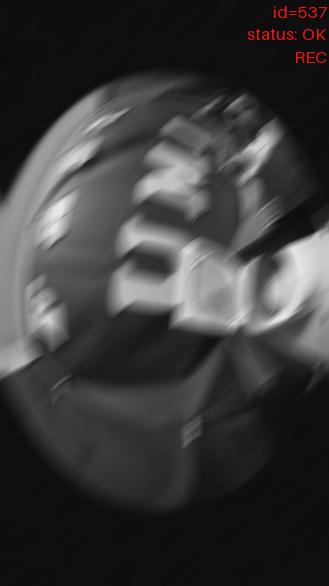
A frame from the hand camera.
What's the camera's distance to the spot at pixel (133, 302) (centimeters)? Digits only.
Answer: 51.1
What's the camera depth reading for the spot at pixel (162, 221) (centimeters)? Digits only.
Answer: 50.4
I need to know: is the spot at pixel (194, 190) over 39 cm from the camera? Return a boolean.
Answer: True
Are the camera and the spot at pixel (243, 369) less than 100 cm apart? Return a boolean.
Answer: True
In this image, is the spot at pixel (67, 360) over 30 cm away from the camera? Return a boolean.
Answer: True
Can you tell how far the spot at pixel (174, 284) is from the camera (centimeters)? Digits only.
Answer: 53.7
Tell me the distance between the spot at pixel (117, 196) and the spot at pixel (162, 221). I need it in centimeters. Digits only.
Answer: 23.4
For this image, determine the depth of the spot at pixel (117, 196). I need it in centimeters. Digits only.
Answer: 45.3
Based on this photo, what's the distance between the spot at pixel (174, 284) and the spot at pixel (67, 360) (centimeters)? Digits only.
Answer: 66.9
